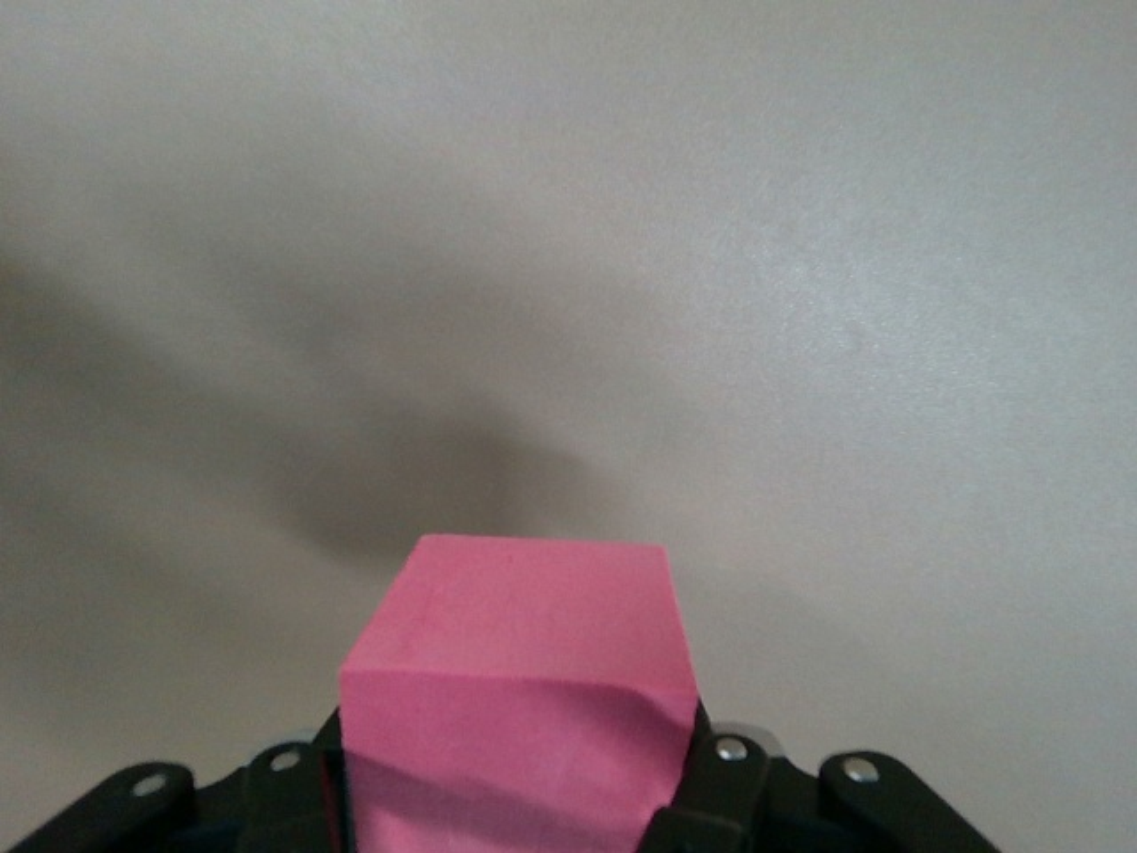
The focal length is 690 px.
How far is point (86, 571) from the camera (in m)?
0.285
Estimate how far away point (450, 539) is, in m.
0.160
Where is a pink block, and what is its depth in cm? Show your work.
Position in the image: (519, 693)
Edges: (341, 693), (697, 693)
Span in pixels = 697 - 341 = 356 px
Real span ≈ 5.7 cm
Depth = focal length · real span / span in pixels = 690 · 5.7 / 356 = 11.0 cm
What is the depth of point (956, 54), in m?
0.216
